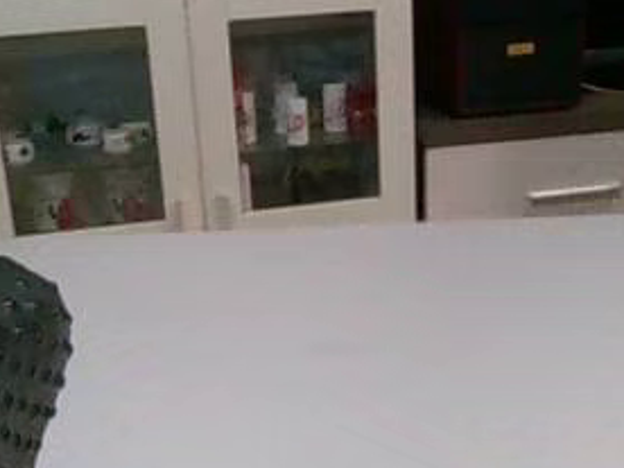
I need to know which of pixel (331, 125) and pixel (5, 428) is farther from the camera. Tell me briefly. Looking at pixel (331, 125) and pixel (5, 428), the one further back is pixel (331, 125).
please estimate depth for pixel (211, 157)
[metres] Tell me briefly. From the viewpoint of this photo, pixel (211, 157) is 1.206 metres away.
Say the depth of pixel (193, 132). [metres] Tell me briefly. From the lens, pixel (193, 132) is about 1.194 metres away.
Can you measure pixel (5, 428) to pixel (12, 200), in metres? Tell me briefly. The distance of pixel (5, 428) from pixel (12, 200) is about 1.171 metres.
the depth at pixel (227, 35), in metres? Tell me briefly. Measured from the camera, pixel (227, 35) is 1.163 metres away.
